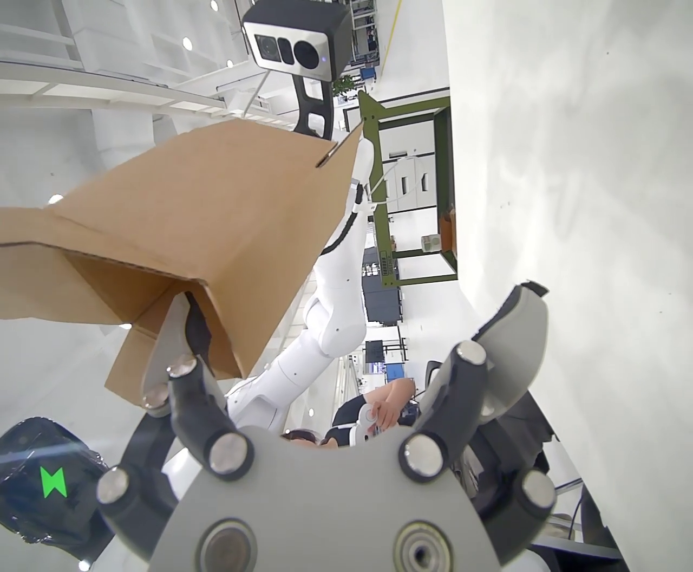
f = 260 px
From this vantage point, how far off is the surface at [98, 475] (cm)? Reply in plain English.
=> Seen from the camera, the surface at [98, 475] lies at a depth of 39.0 cm.
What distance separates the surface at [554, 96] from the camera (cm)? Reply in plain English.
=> The camera is separated from the surface at [554, 96] by 21.5 cm.
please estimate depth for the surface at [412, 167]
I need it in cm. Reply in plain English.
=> Along the camera's viewing axis, the surface at [412, 167] is 142.7 cm out.
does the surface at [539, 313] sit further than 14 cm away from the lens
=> No.
